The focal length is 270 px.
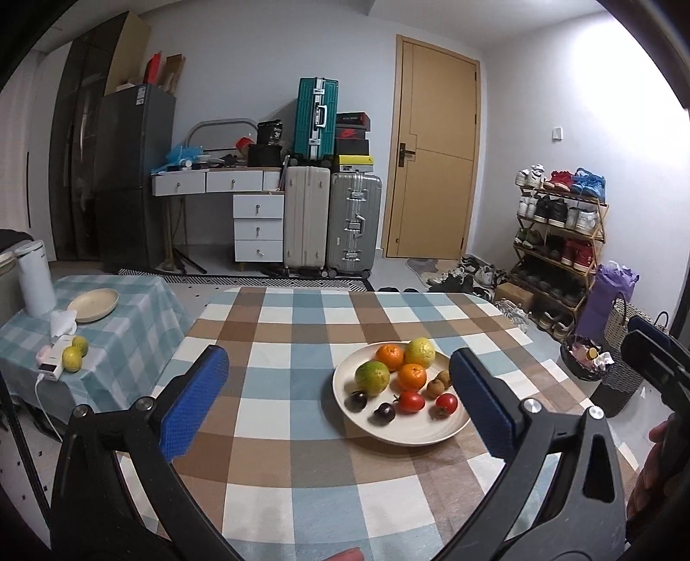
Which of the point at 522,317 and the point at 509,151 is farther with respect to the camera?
the point at 509,151

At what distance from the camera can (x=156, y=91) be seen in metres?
1.271

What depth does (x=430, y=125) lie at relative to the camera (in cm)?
208.3

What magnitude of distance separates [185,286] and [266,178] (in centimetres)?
89.8

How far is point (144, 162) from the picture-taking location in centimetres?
138.9

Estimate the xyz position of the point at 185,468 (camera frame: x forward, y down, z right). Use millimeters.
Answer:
(185, 208, -161)

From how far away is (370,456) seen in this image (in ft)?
0.783

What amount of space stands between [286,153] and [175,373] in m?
1.690

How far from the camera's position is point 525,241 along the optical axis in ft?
4.885

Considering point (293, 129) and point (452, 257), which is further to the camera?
point (452, 257)

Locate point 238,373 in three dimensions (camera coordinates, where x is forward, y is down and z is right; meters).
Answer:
(0.348, 0.149, -0.146)

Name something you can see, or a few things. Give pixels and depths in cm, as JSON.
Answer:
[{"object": "side table", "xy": [130, 319], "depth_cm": 55.4}]

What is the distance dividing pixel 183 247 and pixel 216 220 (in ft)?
1.287

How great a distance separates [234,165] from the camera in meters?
1.702

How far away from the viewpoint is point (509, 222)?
1971 mm

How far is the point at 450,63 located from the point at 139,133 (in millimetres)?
2783

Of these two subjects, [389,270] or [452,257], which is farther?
[452,257]

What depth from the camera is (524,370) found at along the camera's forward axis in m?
0.369
